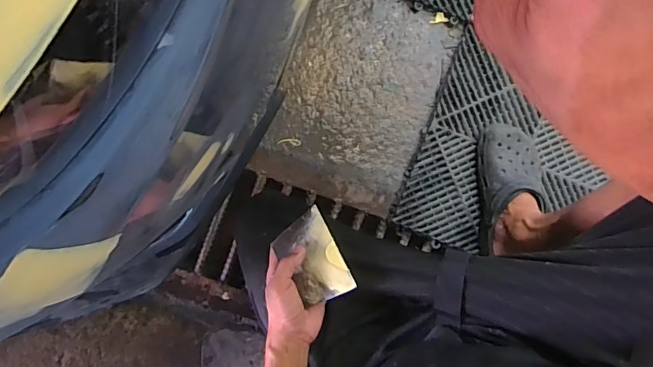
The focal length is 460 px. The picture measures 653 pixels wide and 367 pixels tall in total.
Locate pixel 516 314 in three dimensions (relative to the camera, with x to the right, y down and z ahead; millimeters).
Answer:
(216, 148, 519)

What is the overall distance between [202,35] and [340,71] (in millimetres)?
669

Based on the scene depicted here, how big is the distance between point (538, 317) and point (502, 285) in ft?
0.16

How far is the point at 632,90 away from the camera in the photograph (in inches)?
5.39

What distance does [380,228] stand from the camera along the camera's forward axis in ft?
2.90

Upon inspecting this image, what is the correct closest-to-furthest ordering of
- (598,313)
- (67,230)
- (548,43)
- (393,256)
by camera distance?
(548,43) → (67,230) → (598,313) → (393,256)

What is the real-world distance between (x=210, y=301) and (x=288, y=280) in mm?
341

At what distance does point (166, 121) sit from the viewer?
0.22 metres

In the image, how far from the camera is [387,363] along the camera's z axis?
0.53 metres

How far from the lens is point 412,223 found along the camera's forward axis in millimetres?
871

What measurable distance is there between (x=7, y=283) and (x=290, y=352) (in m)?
0.41

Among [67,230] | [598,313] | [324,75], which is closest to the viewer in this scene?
[67,230]

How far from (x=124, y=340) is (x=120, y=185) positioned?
74.7 cm

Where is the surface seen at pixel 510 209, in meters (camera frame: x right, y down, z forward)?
(0.318, 0.045, 0.794)

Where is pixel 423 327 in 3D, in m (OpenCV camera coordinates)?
(0.125, 0.184, 0.586)

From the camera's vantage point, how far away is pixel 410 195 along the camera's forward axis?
0.87 meters

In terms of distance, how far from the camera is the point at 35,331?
2.734ft

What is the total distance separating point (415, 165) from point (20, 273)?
72.4cm

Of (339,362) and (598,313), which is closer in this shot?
(598,313)

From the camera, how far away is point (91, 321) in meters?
0.85

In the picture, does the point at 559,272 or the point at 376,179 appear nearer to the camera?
the point at 559,272

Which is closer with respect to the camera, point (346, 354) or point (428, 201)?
point (346, 354)

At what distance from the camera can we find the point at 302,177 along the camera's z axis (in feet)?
2.83
